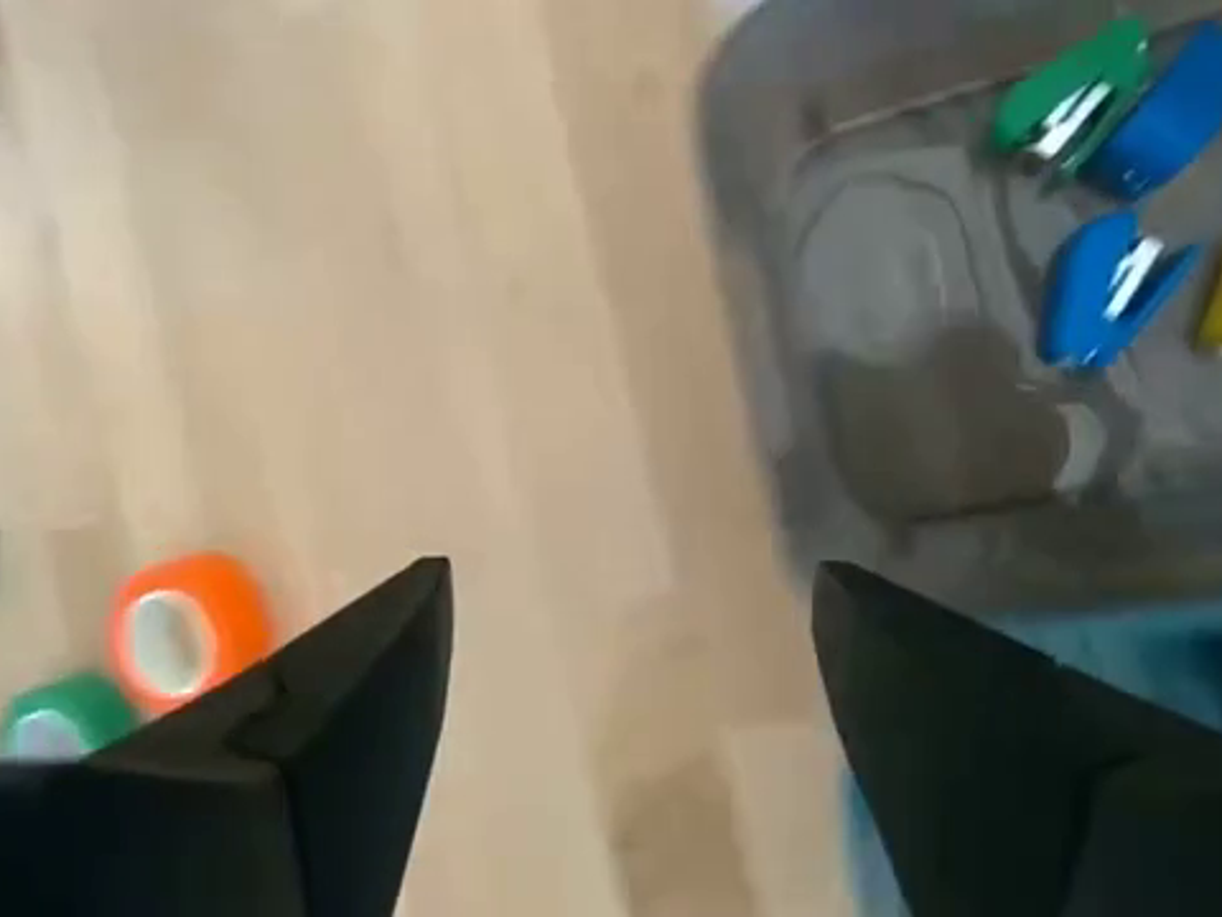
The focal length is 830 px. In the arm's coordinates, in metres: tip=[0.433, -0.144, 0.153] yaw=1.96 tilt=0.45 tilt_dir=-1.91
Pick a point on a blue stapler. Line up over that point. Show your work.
Blue stapler: at (1113, 278)
Going straight down, the gripper lands at: (773, 483)
Error right in the image: about 0.087 m
Error up in the image: about 0.057 m
Image right, in the arm's axes = (cos(yaw), sin(yaw)) = (cos(1.96), sin(1.96)) = (-0.379, 0.925)
Image up, in the arm's axes = (-sin(yaw), cos(yaw)) = (-0.925, -0.379)
Move = error right * image right + error up * image up = 0.087 * (-0.379, 0.925) + 0.057 * (-0.925, -0.379) = (-0.086, 0.059) m
Target = tip + move = (0.433, -0.144) + (-0.086, 0.059) = (0.347, -0.085) m
Length of the move = sqrt((-0.086)^2 + 0.059^2) = 0.104 m
Lined up to begin with (within 0.02 m)? 0.104 >= 0.02, so no
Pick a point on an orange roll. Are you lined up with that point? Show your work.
Orange roll: at (192, 635)
Going straight down, the gripper lands at: (773, 483)
Error right in the image: about -0.221 m
Error up in the image: about -0.067 m
Image right, in the arm's axes = (cos(yaw), sin(yaw)) = (cos(1.96), sin(1.96)) = (-0.379, 0.925)
Image up, in the arm's axes = (-sin(yaw), cos(yaw)) = (-0.925, -0.379)
Move = error right * image right + error up * image up = -0.221 * (-0.379, 0.925) + (-0.067) * (-0.925, -0.379) = (0.146, -0.179) m
Target = tip + move = (0.433, -0.144) + (0.146, -0.179) = (0.579, -0.323) m
Length of the move = sqrt(0.146^2 + (-0.179)^2) = 0.231 m
Lined up (within 0.02 m)? 0.231 >= 0.02, so no
